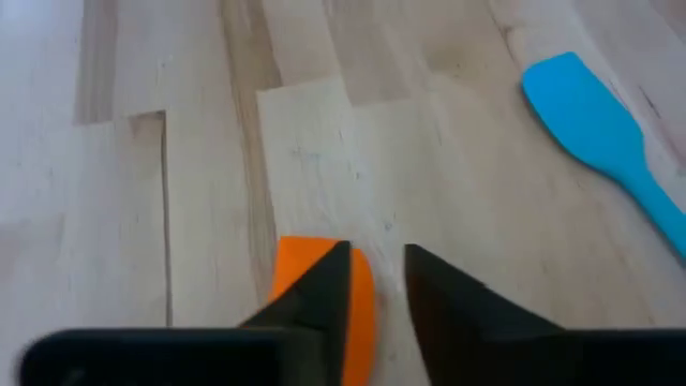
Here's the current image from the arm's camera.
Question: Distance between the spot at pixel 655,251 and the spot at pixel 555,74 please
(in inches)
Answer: 3.5 inches

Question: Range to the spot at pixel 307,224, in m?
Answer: 0.143 metres

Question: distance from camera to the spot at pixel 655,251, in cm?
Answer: 13.8 centimetres

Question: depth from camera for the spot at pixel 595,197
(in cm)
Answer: 14.7 centimetres

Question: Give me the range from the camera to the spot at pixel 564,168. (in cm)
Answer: 15.2 centimetres

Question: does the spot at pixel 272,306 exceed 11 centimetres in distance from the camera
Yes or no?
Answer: no

